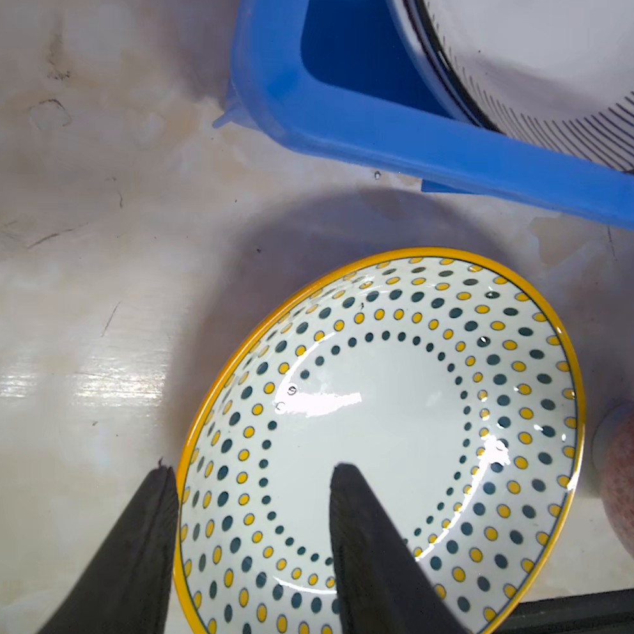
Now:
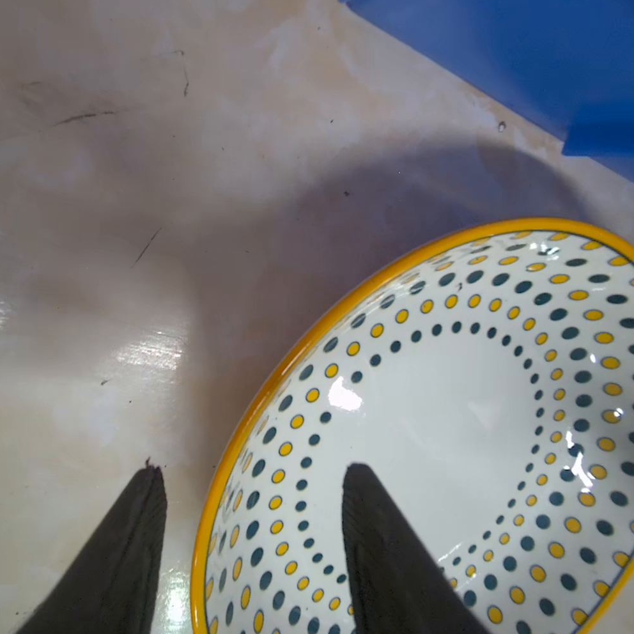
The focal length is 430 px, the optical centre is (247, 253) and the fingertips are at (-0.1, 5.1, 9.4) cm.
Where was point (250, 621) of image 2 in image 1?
[235, 597]
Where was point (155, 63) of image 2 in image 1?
[96, 190]
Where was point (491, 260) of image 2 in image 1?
[378, 282]
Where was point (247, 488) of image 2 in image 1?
[214, 489]
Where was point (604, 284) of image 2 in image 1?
[477, 285]
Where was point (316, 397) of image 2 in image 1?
[261, 411]
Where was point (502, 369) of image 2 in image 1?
[421, 363]
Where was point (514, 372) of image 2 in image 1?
[432, 365]
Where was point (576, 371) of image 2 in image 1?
[486, 356]
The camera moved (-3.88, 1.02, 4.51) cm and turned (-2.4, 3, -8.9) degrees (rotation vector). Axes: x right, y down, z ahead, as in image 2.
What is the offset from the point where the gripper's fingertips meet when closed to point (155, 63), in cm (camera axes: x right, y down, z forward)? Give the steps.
In image 1: (96, 190)
Lens distortion: small, but non-square pixels can throw off triangulation
Depth ≈ 12.5 cm
Right of the camera ≈ -2.7 cm
Down from the camera ≈ -5.2 cm
Offset = (right, down, depth) - fingertips = (-2.7, -5.2, 12.5) - (-0.1, 5.1, 9.4) = (-2.6, -10.3, 3.1) cm
If I closed now, would that point be between the fingertips? no
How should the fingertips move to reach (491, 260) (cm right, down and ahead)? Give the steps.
In image 1: (378, 282)
Lens distortion: small
With the camera's turn undone = (378, 282) rotated by (2.4, -3, 8.9) degrees = (349, 282)
Parallax in x = 349 - 491 = -142 px
Pixels from centre = 349 - 247 = 102 px
Depth = (focal length × move right - pixels from centre × move ahead) / parallax = (430 × (-3.88) - 102 × 4.51) / (-142) = (-1668.4 - 460.02) / (-142) = -2128.42 / (-142) = 15.0 cm
Right of the camera = (x - centre x) × depth / focal length = (491 - 247) × 15.0 / 430 = 8.5 cm
Down from the camera = (y - centre y) × depth / focal length = (260 - 253) × 15.0 / 430 = 0.2 cm
Offset = (right, down, depth) - fingertips = (8.5, 0.2, 15.0) - (-0.1, 5.1, 9.4) = (8.6, -4.9, 5.6) cm
If I closed now, would that point be between the fingertips? no
